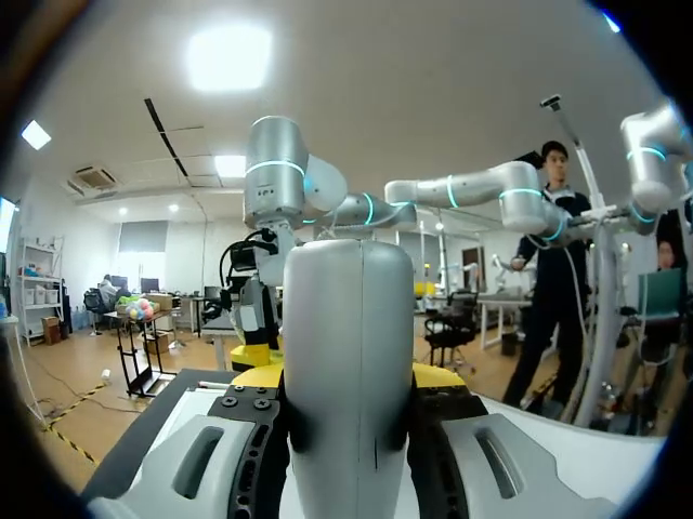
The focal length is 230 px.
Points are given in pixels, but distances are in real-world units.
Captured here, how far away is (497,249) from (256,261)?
18.670 feet

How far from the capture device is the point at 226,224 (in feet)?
13.978

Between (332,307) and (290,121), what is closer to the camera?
(332,307)

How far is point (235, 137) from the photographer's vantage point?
2.034 metres

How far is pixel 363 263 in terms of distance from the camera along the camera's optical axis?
7.5 centimetres

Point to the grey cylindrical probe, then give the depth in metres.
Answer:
[349,367], 0.070 metres

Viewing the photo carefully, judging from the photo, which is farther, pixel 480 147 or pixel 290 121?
pixel 480 147

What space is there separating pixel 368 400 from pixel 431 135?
277.3 cm

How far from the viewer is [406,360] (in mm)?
78

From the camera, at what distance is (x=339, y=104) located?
1737 millimetres

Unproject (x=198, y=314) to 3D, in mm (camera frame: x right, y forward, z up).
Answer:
(-2981, 3680, -907)

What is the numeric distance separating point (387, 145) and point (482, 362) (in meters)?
2.907

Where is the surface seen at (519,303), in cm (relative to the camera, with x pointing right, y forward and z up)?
(223.3, 245.3, -47.9)

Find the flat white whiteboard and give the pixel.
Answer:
[605, 464]

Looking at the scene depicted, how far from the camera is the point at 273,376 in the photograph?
86 millimetres

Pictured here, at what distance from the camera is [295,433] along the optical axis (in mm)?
73

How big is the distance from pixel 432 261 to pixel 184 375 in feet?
18.035

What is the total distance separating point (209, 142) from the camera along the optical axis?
77.75 inches

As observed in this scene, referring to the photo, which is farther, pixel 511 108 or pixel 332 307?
pixel 511 108
